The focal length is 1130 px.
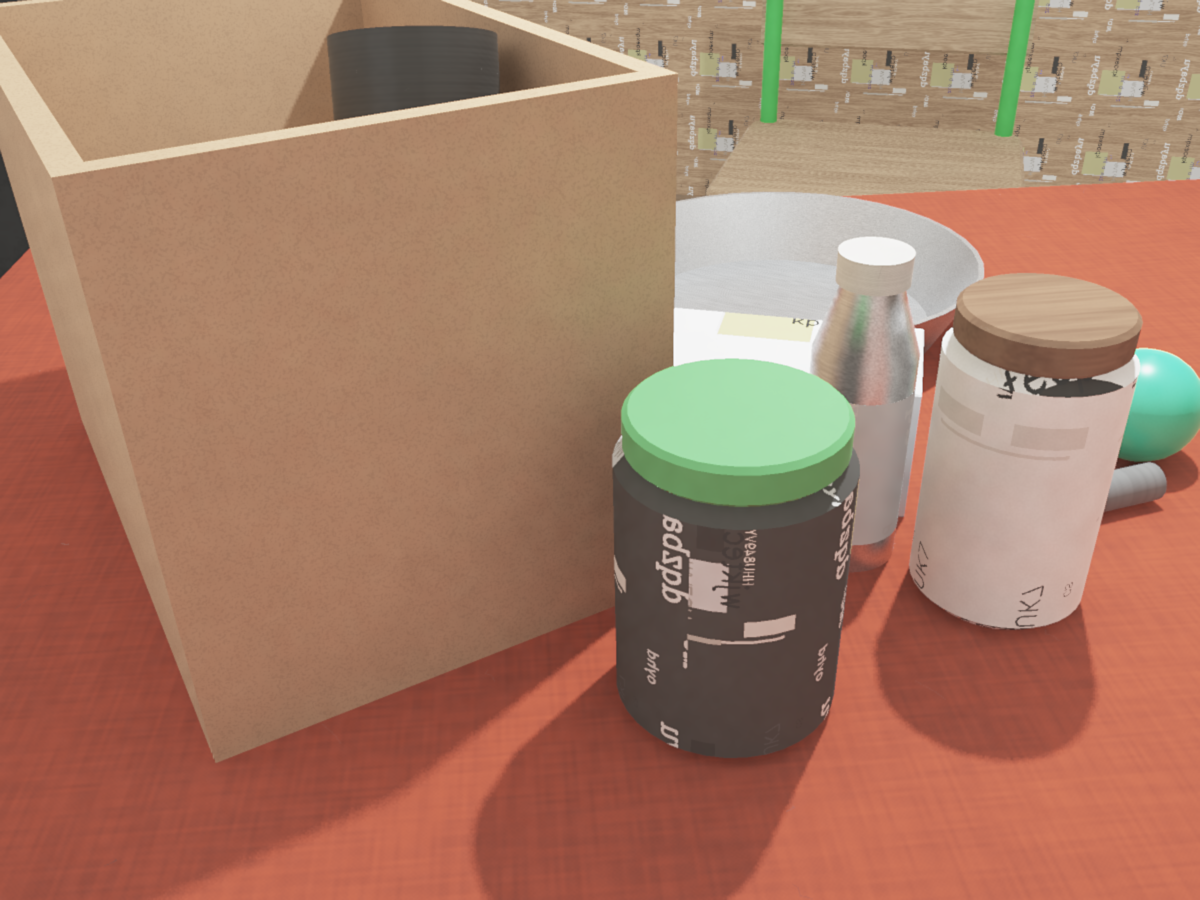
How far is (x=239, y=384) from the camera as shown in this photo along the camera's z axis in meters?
0.354

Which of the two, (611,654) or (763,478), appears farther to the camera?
(611,654)

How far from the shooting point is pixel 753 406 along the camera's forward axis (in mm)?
378

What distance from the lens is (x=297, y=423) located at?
1.215 feet

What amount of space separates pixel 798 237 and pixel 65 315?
0.510 meters

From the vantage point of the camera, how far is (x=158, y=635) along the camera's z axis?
1.566 ft

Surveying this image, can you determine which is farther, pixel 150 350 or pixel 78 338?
pixel 78 338

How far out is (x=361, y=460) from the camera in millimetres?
389

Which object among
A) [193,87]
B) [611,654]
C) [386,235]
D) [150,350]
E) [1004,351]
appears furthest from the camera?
[193,87]

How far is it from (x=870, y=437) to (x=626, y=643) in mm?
140

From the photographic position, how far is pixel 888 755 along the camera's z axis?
0.411 meters

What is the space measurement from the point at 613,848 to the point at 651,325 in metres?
0.188

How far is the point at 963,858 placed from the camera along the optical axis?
0.372 meters

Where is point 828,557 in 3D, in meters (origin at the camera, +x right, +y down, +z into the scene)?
(0.075, 0.035, 0.371)

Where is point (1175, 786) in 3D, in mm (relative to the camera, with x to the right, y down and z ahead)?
(202, 118, 396)

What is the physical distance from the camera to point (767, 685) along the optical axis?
0.387 meters

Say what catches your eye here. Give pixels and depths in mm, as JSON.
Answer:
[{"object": "bottle", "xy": [873, 380], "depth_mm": 453}]
